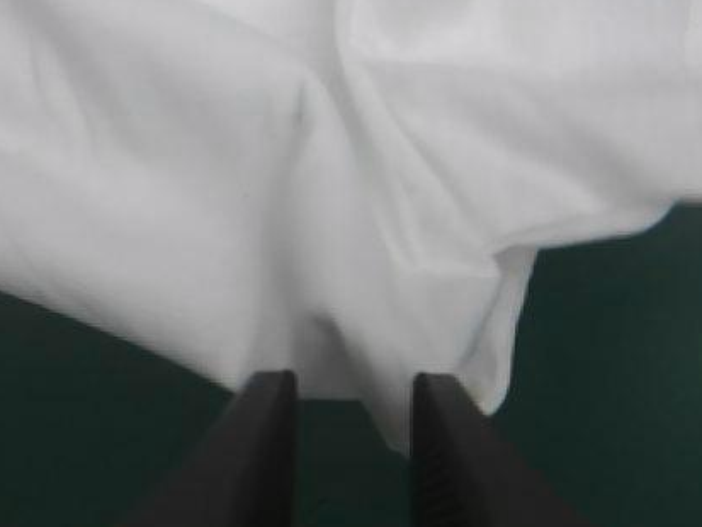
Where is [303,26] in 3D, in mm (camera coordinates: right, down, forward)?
(-10, -49, 170)

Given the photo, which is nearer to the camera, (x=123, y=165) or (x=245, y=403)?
(x=245, y=403)

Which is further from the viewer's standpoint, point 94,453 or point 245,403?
point 94,453

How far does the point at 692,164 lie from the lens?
0.16 metres

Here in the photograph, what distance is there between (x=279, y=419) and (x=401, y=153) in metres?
0.08

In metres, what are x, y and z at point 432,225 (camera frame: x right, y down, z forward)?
(0.016, -0.008, 0.167)

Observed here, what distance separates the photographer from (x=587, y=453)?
0.20m

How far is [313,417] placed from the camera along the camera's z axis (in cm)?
20.6

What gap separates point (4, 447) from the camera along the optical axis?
226mm

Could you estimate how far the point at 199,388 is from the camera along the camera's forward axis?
211 millimetres

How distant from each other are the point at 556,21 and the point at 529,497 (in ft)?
0.35

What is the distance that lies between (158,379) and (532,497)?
0.14 meters

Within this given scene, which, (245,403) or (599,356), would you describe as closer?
(245,403)

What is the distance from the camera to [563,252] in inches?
7.30

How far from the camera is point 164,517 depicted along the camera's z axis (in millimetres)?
82

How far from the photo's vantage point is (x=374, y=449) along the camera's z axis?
0.20m

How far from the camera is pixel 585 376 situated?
0.19 m

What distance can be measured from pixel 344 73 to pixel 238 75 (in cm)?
2.1

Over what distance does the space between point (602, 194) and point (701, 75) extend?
2.9 cm

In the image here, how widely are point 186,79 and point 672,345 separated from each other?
0.388 feet

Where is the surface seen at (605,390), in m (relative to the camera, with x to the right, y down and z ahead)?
(0.057, 0.028, 0.191)
